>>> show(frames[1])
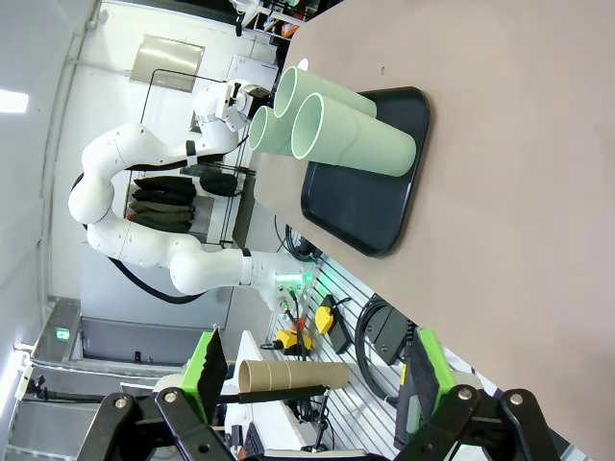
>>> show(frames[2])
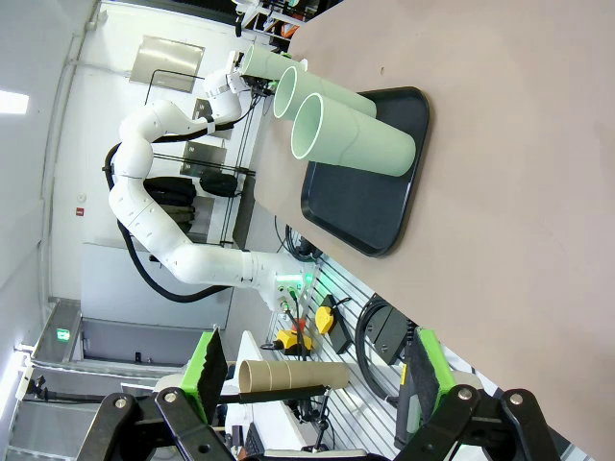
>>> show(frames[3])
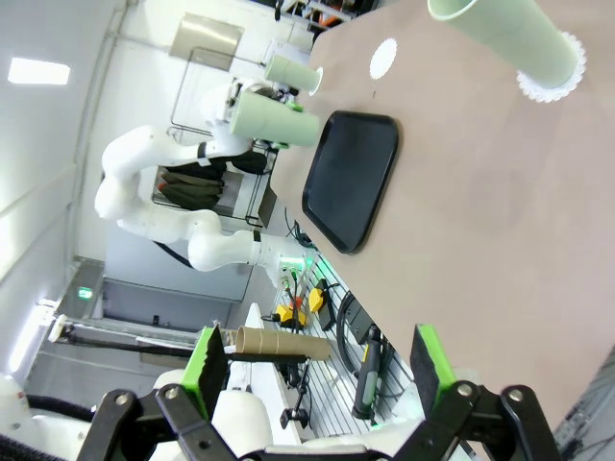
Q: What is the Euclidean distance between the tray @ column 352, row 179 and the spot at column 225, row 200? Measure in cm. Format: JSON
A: {"answer_cm": 415.5}
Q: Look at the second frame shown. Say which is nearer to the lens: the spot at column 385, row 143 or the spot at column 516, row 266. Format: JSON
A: {"answer": "spot at column 516, row 266"}
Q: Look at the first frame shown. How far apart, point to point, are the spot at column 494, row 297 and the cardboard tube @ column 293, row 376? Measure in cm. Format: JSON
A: {"answer_cm": 50.0}
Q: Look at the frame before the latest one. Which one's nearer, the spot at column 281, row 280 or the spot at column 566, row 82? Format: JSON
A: {"answer": "spot at column 566, row 82"}
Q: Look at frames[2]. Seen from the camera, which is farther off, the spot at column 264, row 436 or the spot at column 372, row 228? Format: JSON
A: {"answer": "spot at column 264, row 436"}
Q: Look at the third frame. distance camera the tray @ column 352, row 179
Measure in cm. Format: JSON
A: {"answer_cm": 68.3}
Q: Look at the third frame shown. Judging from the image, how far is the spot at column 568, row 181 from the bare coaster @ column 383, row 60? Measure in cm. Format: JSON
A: {"answer_cm": 49.9}
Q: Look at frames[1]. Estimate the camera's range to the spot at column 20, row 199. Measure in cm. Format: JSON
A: {"answer_cm": 275.6}
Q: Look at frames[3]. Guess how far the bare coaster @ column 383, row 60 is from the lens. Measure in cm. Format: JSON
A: {"answer_cm": 64.3}
